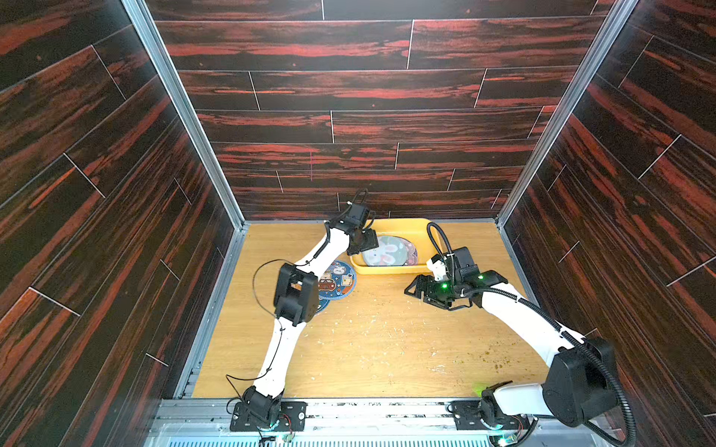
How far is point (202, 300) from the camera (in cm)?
98.0
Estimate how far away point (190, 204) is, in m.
0.905
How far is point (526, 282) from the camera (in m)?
1.076
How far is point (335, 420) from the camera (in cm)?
75.6
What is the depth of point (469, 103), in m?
0.849
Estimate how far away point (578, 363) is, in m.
0.412
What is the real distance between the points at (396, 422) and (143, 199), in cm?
89.6
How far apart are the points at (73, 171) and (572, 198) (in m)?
1.250
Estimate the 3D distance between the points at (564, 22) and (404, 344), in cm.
98.5
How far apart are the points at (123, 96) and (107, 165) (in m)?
0.184
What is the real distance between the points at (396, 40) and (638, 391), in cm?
105.5
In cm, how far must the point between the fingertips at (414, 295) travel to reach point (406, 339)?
15.6
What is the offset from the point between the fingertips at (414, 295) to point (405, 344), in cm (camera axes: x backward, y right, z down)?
-3.6, -2.2, 16.2
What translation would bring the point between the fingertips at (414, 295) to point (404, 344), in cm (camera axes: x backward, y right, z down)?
-3.3, -2.8, 16.2
